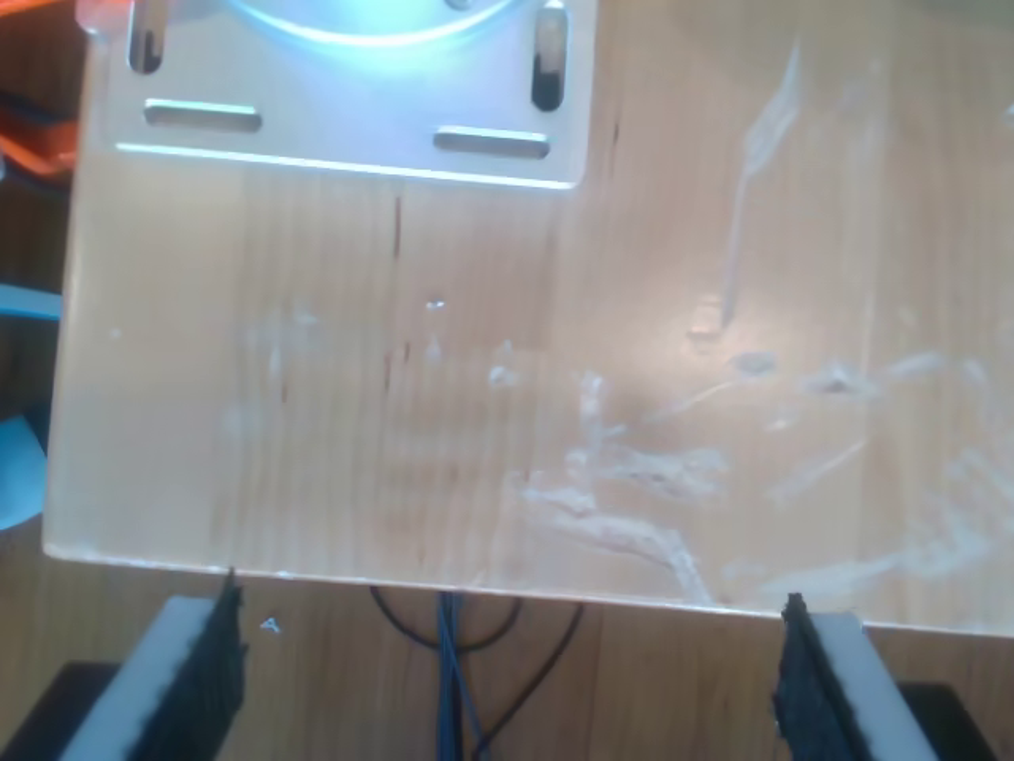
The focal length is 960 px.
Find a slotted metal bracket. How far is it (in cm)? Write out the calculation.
Pixel: (341, 119)
Edges: (91, 95), (591, 95)
Size in pixels = 591 - 91 = 500 px
Physical size: about 13.2 cm
Distance = focal length * physical size / size in pixels = 960 * 13.2 / 500 = 25.3 cm
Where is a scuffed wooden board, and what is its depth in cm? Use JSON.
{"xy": [474, 413], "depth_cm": 26.3}
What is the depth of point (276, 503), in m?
0.261
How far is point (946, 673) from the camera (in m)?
1.041
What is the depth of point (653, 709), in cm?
104.4
